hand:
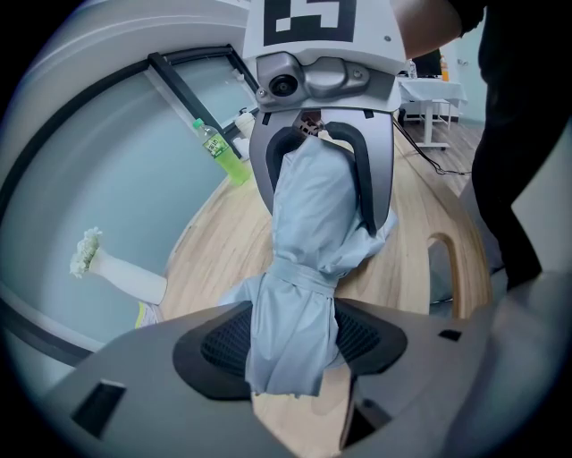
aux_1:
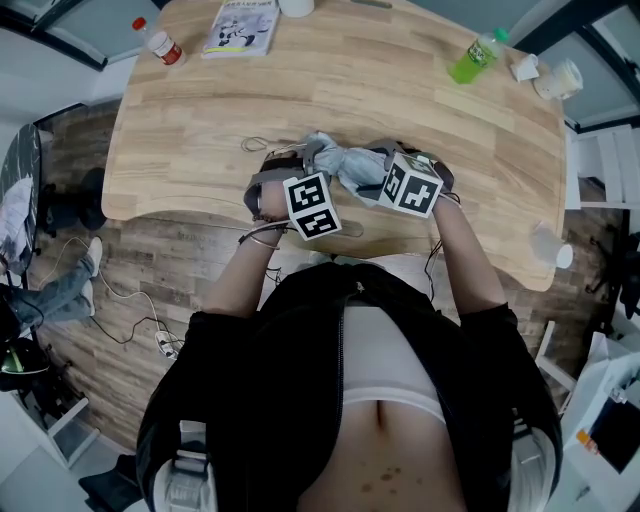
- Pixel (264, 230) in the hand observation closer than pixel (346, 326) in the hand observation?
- no
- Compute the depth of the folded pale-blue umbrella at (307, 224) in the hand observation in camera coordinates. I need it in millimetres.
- about 97 millimetres
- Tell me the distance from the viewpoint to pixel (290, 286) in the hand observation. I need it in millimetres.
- about 104 millimetres
